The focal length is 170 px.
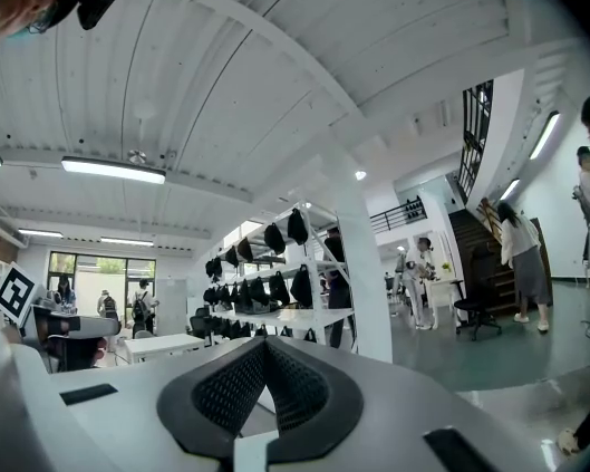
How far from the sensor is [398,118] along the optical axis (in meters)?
1.34

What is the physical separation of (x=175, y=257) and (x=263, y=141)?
14.144 ft

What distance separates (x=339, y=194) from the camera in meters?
1.57

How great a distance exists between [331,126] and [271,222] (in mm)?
1291

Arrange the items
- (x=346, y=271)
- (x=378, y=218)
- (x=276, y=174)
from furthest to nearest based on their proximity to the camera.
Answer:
(x=378, y=218) > (x=276, y=174) > (x=346, y=271)

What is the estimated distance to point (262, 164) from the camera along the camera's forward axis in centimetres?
212.6

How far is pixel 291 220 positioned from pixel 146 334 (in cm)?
251.3

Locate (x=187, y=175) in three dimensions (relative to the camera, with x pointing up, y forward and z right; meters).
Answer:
(0.833, 1.928, -1.389)

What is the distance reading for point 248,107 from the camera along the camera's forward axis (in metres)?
1.36

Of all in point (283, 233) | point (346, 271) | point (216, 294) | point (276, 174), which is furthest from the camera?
point (276, 174)

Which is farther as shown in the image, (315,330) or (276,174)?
(276,174)

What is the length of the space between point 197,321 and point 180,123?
2.60 metres

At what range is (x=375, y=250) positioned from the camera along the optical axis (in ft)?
4.54

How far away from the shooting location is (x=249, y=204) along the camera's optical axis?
2650 millimetres

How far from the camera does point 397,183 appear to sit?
22.204 ft

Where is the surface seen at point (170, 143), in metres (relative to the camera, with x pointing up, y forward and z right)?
(1.049, 1.435, -1.310)

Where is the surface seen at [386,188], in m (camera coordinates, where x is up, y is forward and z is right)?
(2.040, 6.772, 3.860)

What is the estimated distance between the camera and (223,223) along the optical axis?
131.23 inches

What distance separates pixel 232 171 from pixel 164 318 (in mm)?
4272

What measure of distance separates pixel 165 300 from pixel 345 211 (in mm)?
4883

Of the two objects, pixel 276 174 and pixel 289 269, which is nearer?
pixel 289 269

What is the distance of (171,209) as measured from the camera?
2567 mm

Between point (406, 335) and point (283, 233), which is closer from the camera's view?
point (283, 233)
